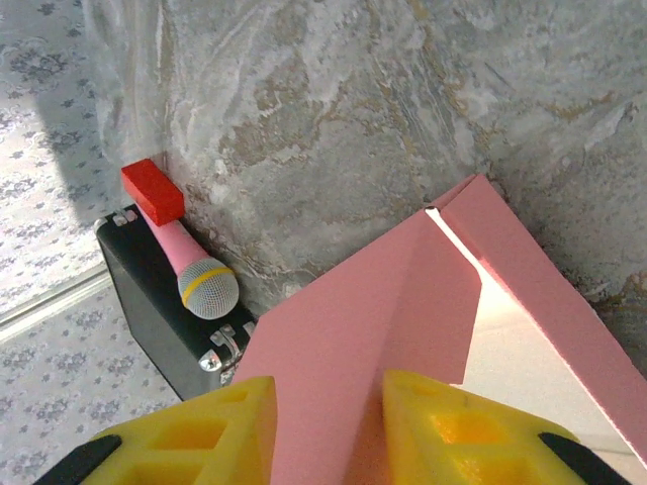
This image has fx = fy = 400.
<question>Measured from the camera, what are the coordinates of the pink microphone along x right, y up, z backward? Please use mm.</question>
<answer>(-102, -37, -342)</answer>
